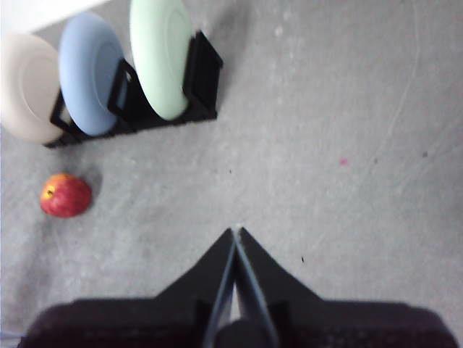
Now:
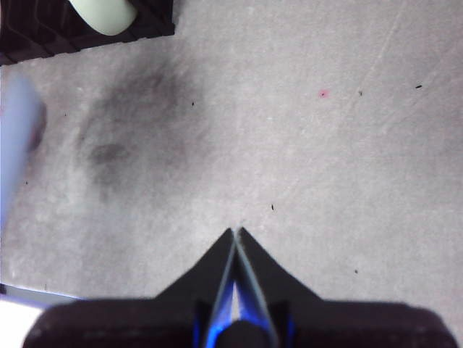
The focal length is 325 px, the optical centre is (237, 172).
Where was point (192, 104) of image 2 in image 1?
[230, 172]
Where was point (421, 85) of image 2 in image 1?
[427, 154]
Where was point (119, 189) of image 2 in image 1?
[160, 246]
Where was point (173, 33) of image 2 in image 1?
[215, 119]
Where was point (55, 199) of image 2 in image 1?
[101, 256]
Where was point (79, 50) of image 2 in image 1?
[136, 132]
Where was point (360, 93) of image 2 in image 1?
[375, 161]
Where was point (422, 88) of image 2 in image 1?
[428, 156]
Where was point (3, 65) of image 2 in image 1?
[69, 144]
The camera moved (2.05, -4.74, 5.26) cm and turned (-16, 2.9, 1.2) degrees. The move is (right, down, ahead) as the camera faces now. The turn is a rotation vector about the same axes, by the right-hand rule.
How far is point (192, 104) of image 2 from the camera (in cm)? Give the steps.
Same point in image 1: (230, 172)
Lens distortion: small
Without the rotation = (230, 172) rotated by (16, -2.9, -1.2) degrees = (212, 79)
Parallax in y = 79 − 104 = -25 px
Pixels from centre = 79 − 172 = -93 px
Depth = (focal length × move down − pixels from centre × move ahead) / parallax = (325 × (-4.74) − (-93) × 5.26) / (-25) = (-1540.5 − (-489.18)) / (-25) = -1051.32 / (-25) = 42.1 cm
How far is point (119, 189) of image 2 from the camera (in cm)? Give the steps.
Same point in image 1: (160, 246)
Lens distortion: small
Without the rotation = (160, 246) rotated by (16, -2.9, -1.2) degrees = (145, 156)
Parallax in y = 156 − 189 = -33 px
Pixels from centre = 156 − 172 = -16 px
Depth = (focal length × move down − pixels from centre × move ahead) / parallax = (325 × (-4.74) − (-16) × 5.26) / (-33) = (-1540.5 − (-84.16)) / (-33) = -1456.34 / (-33) = 44.1 cm
